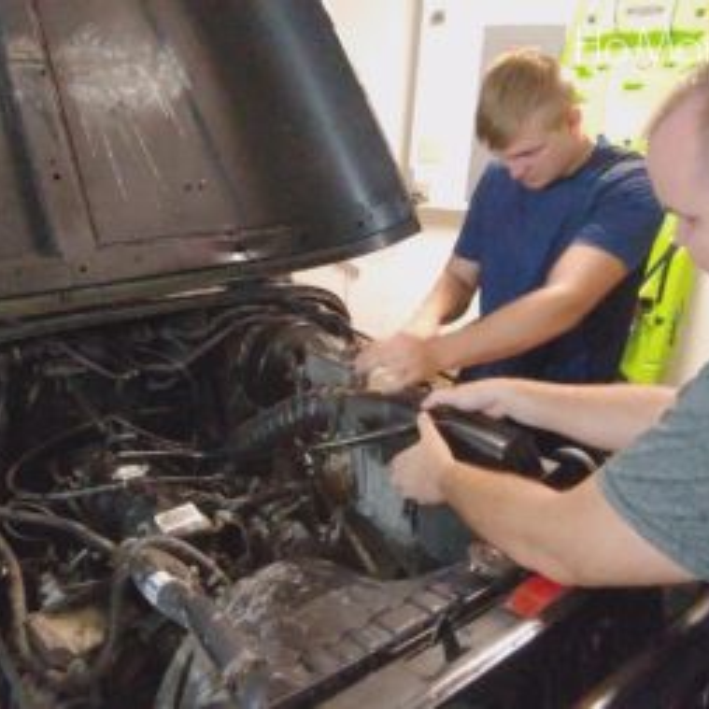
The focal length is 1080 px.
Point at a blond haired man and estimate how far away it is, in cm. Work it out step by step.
Location: (533, 245)
Edge pixels: (491, 374), (573, 88)
Span in pixels = √((573 - 491)² + (374 - 88)²) = 298 px
True span ≈ 59.6 cm
Distance from the camera = focal length · true span / span in pixels = 1080 · 59.6 / 298 = 216.0 cm
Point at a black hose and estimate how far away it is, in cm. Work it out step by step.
Location: (318, 418)
Edge pixels: (225, 446), (418, 396)
Span in pixels = √((418 - 225)² + (446 - 396)²) = 199 px
True span ≈ 32.5 cm
Distance from the camera = focal length · true span / span in pixels = 1080 · 32.5 / 199 = 176.4 cm
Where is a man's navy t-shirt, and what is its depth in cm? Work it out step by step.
Location: (542, 239)
Edge pixels: (536, 376), (601, 141)
Span in pixels = √((601 - 536)² + (376 - 141)²) = 244 px
True span ≈ 51.9 cm
Distance from the camera = focal length · true span / span in pixels = 1080 · 51.9 / 244 = 229.7 cm
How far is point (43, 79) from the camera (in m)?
1.87
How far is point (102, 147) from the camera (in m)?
1.90
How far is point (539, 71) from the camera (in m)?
2.09
